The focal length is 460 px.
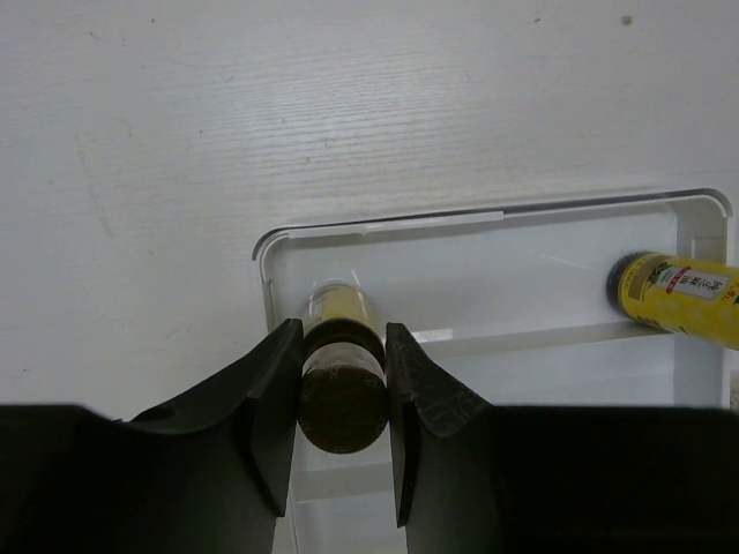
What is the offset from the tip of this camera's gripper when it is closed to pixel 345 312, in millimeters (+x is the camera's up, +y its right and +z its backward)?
(5, -1, -29)

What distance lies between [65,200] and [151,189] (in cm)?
5.5

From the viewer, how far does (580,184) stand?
28.9 cm

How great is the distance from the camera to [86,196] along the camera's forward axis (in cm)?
28.1

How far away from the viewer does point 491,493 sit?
34mm

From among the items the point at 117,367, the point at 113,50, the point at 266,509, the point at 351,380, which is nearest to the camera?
the point at 266,509

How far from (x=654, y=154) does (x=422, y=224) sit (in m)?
0.170

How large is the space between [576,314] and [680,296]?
71 mm

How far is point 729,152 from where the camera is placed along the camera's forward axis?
0.288 metres

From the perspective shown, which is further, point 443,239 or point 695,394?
point 695,394

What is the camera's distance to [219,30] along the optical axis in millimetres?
269

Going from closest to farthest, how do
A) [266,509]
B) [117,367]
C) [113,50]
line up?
[266,509] → [113,50] → [117,367]

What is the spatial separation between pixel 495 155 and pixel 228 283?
189mm

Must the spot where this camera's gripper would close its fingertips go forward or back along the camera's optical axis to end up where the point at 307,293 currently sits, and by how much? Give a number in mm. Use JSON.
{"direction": "forward", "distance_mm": 136}

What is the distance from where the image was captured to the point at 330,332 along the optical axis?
0.160 metres

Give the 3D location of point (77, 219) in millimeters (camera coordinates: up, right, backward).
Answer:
(39, -178, -283)

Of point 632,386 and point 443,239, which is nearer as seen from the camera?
point 443,239

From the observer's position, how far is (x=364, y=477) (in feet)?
1.012

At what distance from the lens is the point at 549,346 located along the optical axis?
299mm

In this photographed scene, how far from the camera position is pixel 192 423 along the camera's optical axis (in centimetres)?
6.7

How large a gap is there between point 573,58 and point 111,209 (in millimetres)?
303

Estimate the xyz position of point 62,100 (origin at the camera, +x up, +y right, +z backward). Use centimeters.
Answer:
(11.0, -18.1, -27.3)

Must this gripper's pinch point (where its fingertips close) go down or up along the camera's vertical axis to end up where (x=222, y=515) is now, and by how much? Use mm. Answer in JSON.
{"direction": "down", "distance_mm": 18}

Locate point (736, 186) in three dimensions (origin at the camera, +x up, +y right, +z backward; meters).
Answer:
(0.062, 0.244, -0.292)

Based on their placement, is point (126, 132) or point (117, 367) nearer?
point (126, 132)

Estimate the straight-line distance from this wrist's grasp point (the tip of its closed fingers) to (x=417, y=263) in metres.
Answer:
0.146
